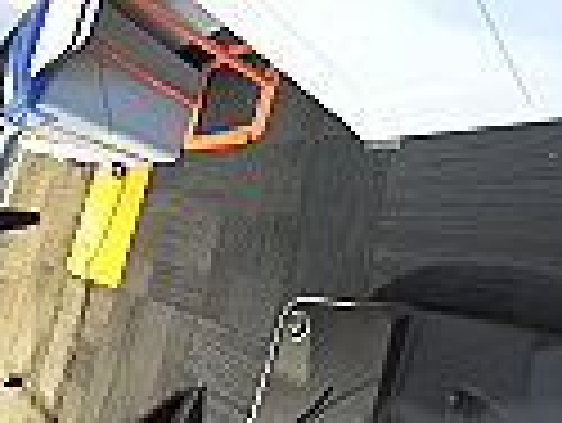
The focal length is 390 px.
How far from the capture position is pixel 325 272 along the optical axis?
1031 millimetres

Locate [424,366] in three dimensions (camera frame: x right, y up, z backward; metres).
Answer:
(0.220, -0.238, -0.606)

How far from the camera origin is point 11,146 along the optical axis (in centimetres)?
183.3

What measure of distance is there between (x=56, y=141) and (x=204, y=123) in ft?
2.130

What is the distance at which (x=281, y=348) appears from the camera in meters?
0.736

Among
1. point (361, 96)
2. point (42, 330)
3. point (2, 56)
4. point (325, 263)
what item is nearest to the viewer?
point (361, 96)

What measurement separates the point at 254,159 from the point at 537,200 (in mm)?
831

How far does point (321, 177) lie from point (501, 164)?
454 mm

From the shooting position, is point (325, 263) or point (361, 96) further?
point (325, 263)

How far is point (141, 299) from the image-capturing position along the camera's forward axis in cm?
150.5

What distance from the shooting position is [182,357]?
1.265 metres

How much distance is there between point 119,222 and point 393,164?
4.315 feet

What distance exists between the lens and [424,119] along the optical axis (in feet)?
2.977

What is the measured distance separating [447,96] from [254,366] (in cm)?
82.7

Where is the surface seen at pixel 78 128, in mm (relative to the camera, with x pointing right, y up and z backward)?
(-740, 304, -1410)

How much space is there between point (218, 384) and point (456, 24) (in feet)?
3.461

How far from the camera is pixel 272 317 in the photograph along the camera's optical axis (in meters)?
1.098

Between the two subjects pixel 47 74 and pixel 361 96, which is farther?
pixel 47 74

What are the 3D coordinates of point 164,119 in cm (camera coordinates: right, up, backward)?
(-46.1, 36.3, -153.5)

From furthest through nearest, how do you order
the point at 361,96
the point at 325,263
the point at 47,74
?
the point at 47,74 → the point at 325,263 → the point at 361,96

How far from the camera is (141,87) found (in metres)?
1.457

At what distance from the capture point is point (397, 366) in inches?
24.39

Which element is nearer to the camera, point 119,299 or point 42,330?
point 119,299
